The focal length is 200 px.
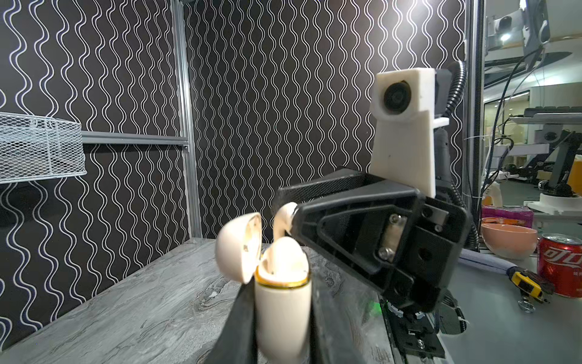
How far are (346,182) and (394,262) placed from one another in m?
0.056

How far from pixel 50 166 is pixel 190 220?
1.872ft

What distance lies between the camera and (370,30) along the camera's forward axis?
649 millimetres

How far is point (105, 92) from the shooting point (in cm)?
61.5

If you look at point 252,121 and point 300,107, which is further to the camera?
point 252,121

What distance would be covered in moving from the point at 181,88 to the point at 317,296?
99.2cm

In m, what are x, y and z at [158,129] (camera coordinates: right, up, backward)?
(-0.490, 0.144, -0.786)

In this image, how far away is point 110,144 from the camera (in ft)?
2.047

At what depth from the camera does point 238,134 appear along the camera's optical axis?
32.88 inches

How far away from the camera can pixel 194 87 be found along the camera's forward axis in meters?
0.882

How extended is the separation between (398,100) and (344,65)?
627 mm

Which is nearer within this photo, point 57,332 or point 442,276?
point 442,276

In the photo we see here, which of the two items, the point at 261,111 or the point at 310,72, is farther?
the point at 261,111

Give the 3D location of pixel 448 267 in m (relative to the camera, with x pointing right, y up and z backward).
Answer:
(0.095, -0.054, -0.120)

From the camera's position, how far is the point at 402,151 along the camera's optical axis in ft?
0.488

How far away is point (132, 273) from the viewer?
2.062 feet

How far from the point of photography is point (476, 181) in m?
0.593
